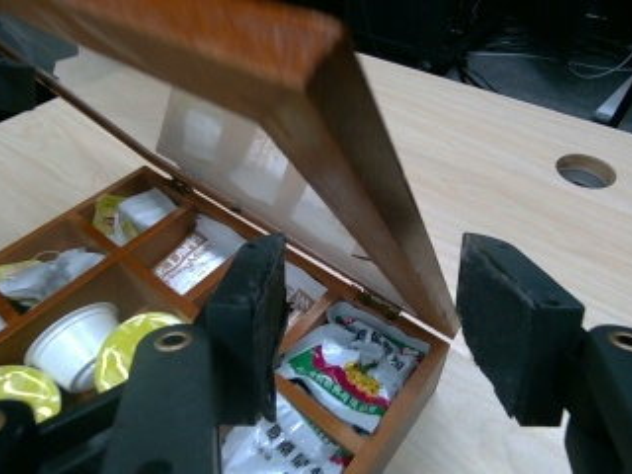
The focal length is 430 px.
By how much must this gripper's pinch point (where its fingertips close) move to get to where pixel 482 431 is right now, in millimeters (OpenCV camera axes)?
(78, 101, 119)

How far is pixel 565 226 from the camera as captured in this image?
1.077ft

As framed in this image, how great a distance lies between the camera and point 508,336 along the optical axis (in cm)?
7.5

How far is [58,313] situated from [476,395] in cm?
24.6

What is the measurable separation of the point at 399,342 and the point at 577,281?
6.22 inches

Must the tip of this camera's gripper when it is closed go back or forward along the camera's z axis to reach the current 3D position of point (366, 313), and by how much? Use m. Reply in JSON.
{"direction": "forward", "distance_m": 0.117}

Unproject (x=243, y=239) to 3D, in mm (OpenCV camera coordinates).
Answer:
(-45, 2, 276)

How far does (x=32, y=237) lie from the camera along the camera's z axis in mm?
290

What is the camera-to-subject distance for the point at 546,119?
1.409 feet

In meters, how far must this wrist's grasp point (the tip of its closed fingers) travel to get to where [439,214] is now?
0.252

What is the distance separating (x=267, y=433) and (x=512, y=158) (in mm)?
324

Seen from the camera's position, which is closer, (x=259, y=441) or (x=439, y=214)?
(x=259, y=441)

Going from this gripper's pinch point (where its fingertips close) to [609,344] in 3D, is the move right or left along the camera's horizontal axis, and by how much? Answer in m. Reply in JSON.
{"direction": "right", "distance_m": 0.029}

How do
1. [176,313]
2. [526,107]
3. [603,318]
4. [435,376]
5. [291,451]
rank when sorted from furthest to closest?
1. [526,107]
2. [603,318]
3. [176,313]
4. [435,376]
5. [291,451]

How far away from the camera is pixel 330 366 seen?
0.696ft

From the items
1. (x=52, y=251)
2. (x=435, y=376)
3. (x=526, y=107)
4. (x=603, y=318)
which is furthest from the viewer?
(x=526, y=107)

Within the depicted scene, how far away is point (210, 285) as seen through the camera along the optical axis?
0.815ft

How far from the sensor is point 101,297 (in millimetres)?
270

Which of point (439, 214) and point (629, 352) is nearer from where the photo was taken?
point (629, 352)

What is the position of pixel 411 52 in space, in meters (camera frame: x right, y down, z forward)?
(0.374, -0.719, 1.649)

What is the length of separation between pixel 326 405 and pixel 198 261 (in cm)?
13.3

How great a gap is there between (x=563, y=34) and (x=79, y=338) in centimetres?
188.6

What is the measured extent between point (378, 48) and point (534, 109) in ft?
4.649

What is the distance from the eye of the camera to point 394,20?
1.601 m

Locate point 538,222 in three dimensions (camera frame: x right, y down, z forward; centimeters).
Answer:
(17.7, -1.2, 33.4)

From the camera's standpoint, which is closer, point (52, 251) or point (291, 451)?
point (291, 451)

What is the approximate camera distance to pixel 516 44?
6.073ft
